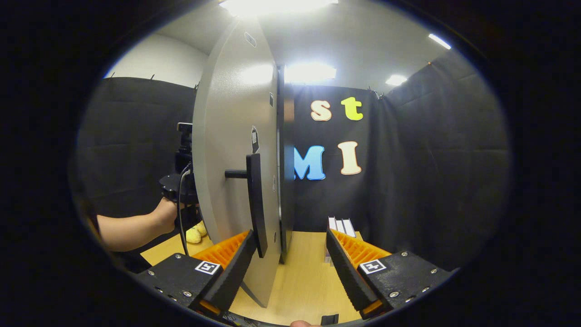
Operator: Would you say point (205, 175) or the door seen at (236, 150) is farther from the camera? Reply in plain English.
Robot: The more distant is the door seen at (236, 150).
Operator: Point (224, 257) or point (273, 175), farther from camera? Reply in plain English.
Robot: My answer is point (273, 175).
Operator: From where this photo was taken, how far away is point (283, 205)? Reply in plain English.
Robot: Close to 19.8 inches.
Operator: What distance is there between point (351, 235) and the door seen at (236, 150)? Reply in plain English.
Robot: About 20.3 inches.
